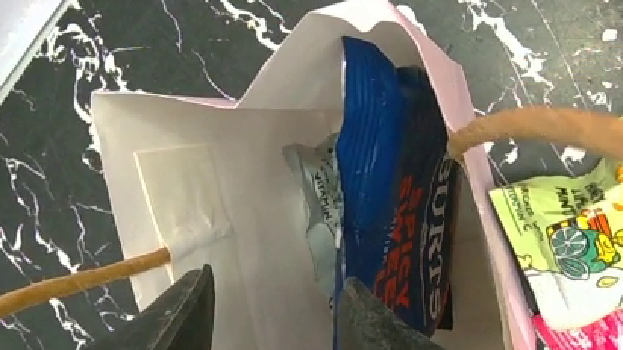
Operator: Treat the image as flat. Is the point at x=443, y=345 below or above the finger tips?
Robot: The point at x=443, y=345 appears below the finger tips in the image.
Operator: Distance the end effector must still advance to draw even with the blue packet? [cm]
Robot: 3.4cm in the pointing direction.
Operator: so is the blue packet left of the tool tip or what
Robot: no
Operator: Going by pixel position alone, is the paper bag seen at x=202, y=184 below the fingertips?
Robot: No.
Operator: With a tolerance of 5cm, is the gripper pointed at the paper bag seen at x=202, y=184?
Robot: yes
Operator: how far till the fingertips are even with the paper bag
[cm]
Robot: Something like 3.9cm.
